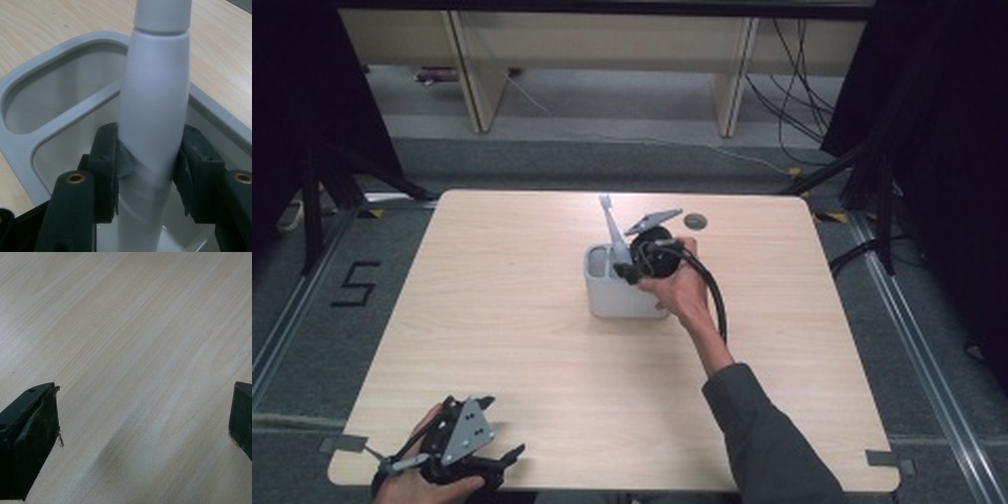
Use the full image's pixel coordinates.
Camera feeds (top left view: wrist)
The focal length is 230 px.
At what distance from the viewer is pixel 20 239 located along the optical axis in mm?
62

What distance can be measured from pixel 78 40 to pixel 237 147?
0.088 m

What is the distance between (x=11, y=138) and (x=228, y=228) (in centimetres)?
8.0

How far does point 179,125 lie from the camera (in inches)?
3.27

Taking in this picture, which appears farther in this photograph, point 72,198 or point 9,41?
point 9,41

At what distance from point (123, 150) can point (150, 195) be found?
22mm

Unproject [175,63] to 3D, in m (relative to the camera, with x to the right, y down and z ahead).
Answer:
(0.016, -0.019, 0.071)

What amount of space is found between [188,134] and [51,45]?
0.228 m

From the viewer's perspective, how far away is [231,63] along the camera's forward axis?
25.9 cm

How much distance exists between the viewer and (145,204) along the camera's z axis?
9.3cm

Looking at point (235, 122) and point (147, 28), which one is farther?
point (235, 122)

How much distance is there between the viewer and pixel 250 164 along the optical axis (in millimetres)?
94

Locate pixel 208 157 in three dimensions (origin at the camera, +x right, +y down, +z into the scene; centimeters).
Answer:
(2.7, 1.0, 7.5)

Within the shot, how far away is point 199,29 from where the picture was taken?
28.5 centimetres

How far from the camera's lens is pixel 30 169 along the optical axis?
8.0 centimetres

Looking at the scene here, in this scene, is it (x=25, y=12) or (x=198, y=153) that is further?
(x=25, y=12)

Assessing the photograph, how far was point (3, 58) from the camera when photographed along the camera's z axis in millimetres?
254
